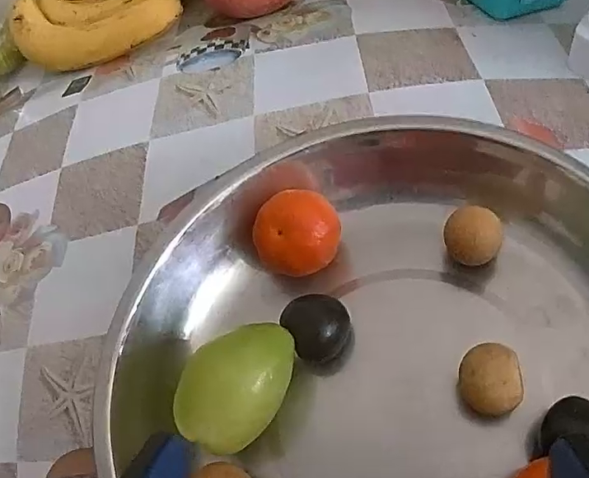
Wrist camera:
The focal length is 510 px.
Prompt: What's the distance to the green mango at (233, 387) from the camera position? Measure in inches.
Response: 7 in.

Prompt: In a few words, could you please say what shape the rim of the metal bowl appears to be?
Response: Round, partly out of view

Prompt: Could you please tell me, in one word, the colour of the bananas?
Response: Yellow

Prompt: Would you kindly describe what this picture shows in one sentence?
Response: A shiny metal bowl holding several fruits or fruit-like objects sits on a checked tablecloth, with bananas and other items behind it.

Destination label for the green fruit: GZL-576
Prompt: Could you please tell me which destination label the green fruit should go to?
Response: GZL-576

